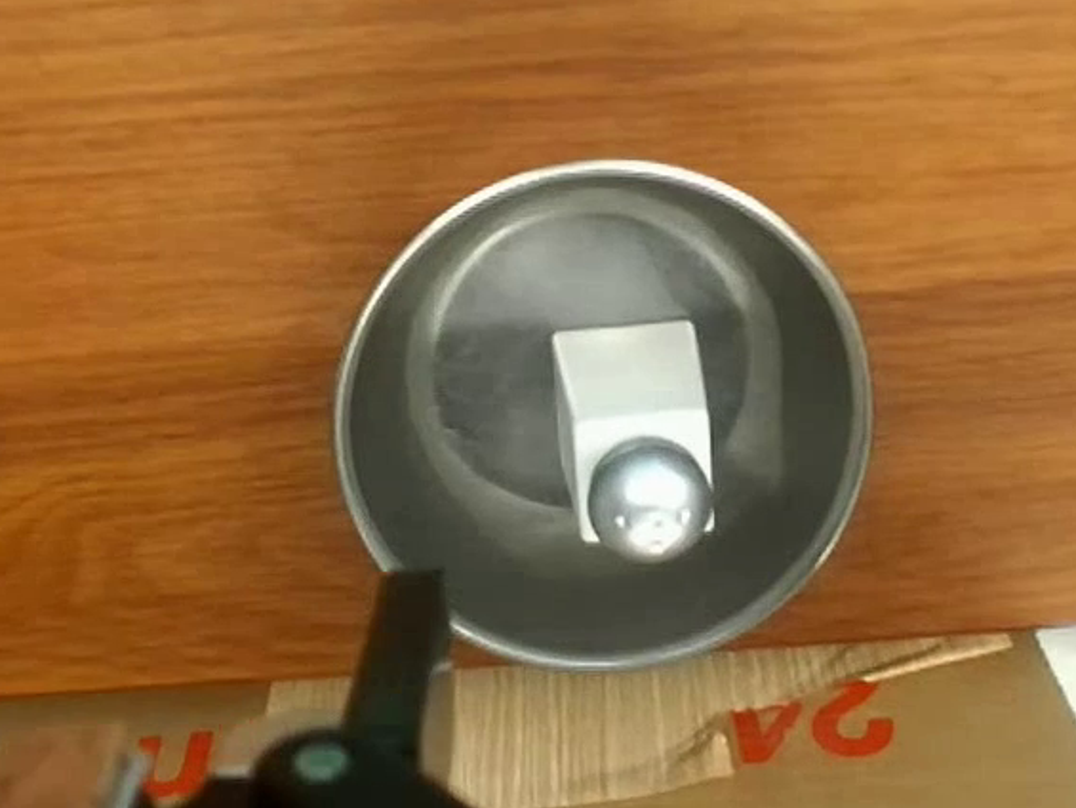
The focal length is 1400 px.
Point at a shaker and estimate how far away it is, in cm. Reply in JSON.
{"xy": [631, 385], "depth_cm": 31.7}
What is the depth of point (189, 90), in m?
0.325
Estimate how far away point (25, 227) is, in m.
0.336
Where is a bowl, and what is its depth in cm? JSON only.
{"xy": [798, 408], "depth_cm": 33.4}
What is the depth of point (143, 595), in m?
0.375
